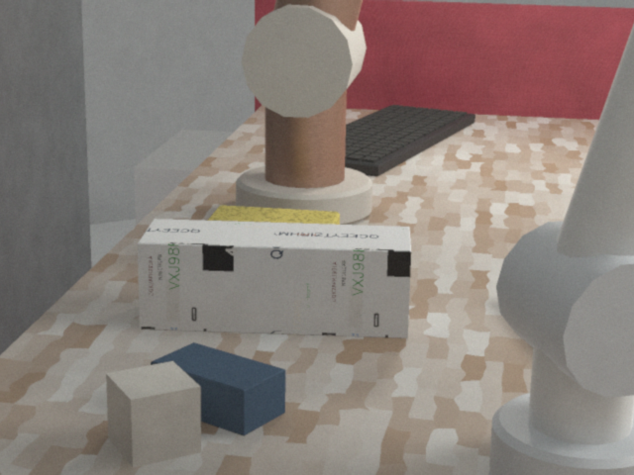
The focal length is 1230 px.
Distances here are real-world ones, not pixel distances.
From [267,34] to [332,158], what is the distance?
143 millimetres

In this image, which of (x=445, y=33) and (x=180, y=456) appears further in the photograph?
(x=445, y=33)

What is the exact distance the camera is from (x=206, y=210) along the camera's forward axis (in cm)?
127.4

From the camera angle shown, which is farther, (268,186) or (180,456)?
(268,186)

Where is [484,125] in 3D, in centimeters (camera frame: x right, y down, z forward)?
(23.5, -15.7, 172.3)

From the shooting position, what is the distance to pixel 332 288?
0.927 metres

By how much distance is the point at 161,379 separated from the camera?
2.446ft

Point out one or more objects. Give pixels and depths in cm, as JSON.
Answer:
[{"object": "keyboard", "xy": [398, 136], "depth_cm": 156.1}, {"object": "cube", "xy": [154, 414], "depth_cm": 72.6}, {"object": "box", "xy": [274, 278], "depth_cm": 92.7}]

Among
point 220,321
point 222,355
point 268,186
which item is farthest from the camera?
point 268,186

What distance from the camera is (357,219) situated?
123.3cm

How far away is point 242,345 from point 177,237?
9.8cm

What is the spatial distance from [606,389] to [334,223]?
1.510ft

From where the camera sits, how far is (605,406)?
0.683 m

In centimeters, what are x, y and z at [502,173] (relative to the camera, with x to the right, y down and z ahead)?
(21.9, -7.5, 145.0)

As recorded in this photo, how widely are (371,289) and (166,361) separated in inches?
7.46

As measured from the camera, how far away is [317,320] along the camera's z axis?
3.067 feet

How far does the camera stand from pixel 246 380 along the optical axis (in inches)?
30.56

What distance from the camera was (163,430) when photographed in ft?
2.404
